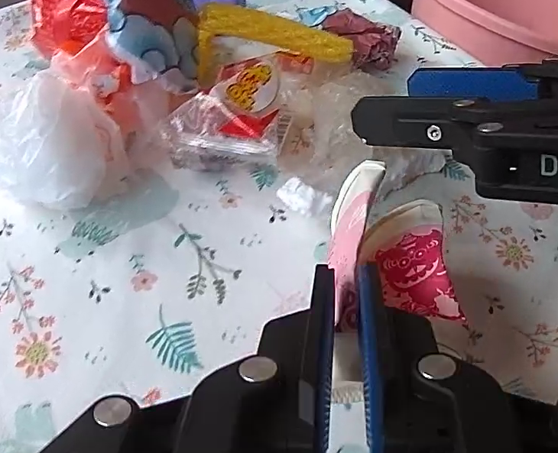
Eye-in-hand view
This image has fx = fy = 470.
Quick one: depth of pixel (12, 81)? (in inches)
11.1
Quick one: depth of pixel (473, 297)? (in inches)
7.9
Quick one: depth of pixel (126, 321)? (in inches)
7.3
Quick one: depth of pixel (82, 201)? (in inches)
8.2
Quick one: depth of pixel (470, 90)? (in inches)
7.3
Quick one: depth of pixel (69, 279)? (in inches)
7.7
